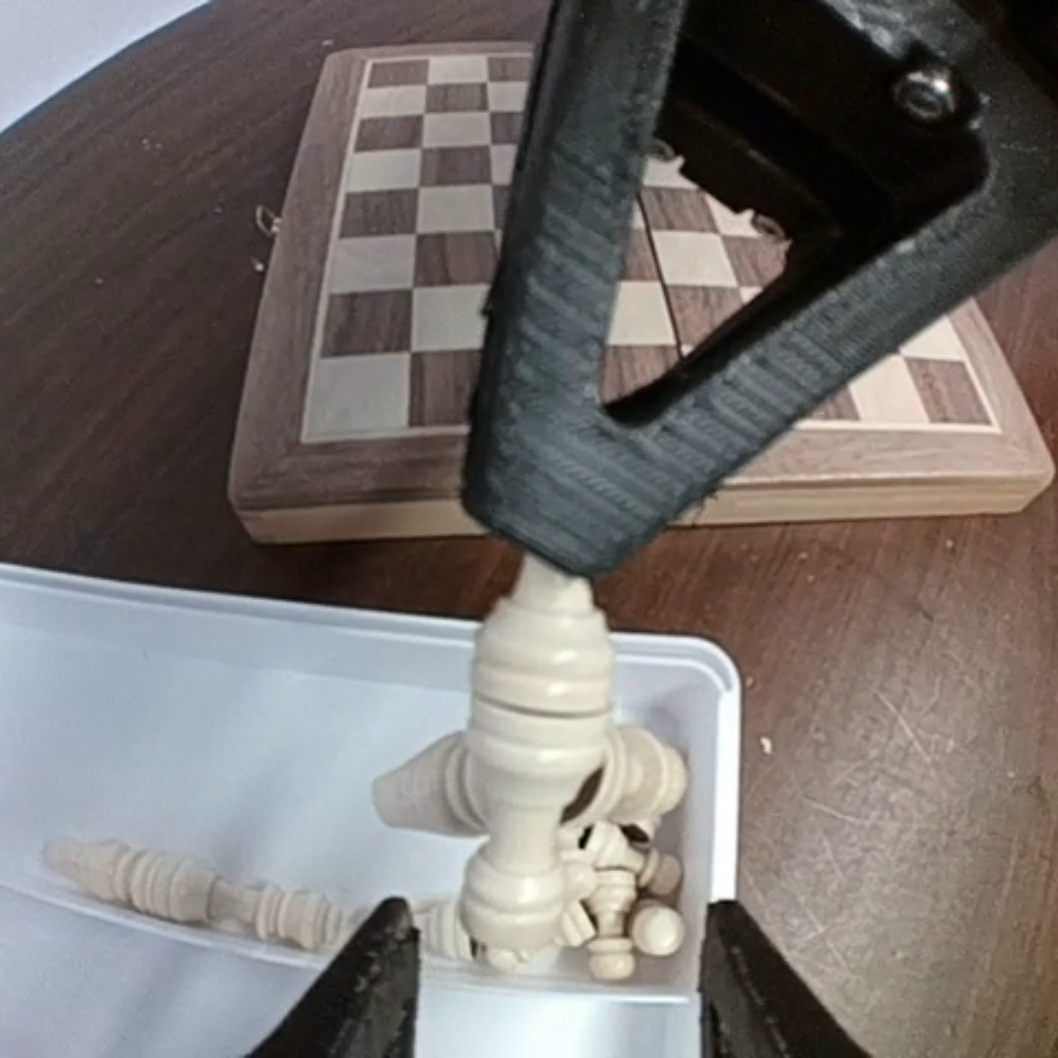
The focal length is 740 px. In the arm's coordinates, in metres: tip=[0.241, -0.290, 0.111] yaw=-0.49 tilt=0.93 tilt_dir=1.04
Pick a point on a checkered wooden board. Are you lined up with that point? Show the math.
Checkered wooden board: at (364, 362)
Where the gripper would land if lowered vertically: (561, 935)
Offset right in the picture ≈ -0.060 m
Offset up in the picture ≈ 0.165 m
Picture right, in the arm's axes = (cos(yaw), sin(yaw)) = (cos(-0.49), sin(-0.49)) = (0.882, -0.471)
Picture up, in the arm's axes = (-sin(yaw), cos(yaw)) = (0.471, 0.882)
Move = offset right × picture right + offset up × picture up = -0.060 × (0.882, -0.471) + 0.165 × (0.471, 0.882) = (0.025, 0.174) m
Goal = tip + move = (0.241, -0.290) + (0.025, 0.174) = (0.266, -0.116) m
Length of the move = √(0.025² + 0.174²) = 0.176 m
Lined up (within 0.02 m)? 0.176 ≥ 0.02, so no
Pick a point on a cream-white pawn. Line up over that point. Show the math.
Cream-white pawn: at (657, 926)
Where the gripper would land if lowered vertically: (561, 935)
Offset right in the picture ≈ 0.026 m
Offset up in the picture ≈ 0.002 m
Picture right, in the arm's axes = (cos(yaw), sin(yaw)) = (cos(-0.49), sin(-0.49)) = (0.882, -0.471)
Picture up, in the arm's axes = (-sin(yaw), cos(yaw)) = (0.471, 0.882)
Move = offset right × picture right + offset up × picture up = 0.026 × (0.882, -0.471) + 0.002 × (0.471, 0.882) = (0.024, -0.010) m
Goal = tip + move = (0.241, -0.290) + (0.024, -0.010) = (0.265, -0.300) m
Length of the move = √(0.024² + (-0.010)²) = 0.026 m
Already lined up (within 0.02 m)? 0.026 ≥ 0.02, so no
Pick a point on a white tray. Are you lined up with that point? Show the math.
White tray: at (16, 710)
Where the gripper would land if lowered vertically: (561, 935)
Offset right in the picture ≈ -0.166 m
Offset up in the picture ≈ 0.048 m
Picture right, in the arm's axes = (cos(yaw), sin(yaw)) = (cos(-0.49), sin(-0.49)) = (0.882, -0.471)
Picture up, in the arm's axes = (-sin(yaw), cos(yaw)) = (0.471, 0.882)
Move = offset right × picture right + offset up × picture up = -0.166 × (0.882, -0.471) + 0.048 × (0.471, 0.882) = (-0.124, 0.121) m
Goal = tip + move = (0.241, -0.290) + (-0.124, 0.121) = (0.117, -0.169) m
Length of the move = √((-0.124)² + 0.121²) = 0.173 m
Lined up (within 0.02 m)? 0.173 ≥ 0.02, so no
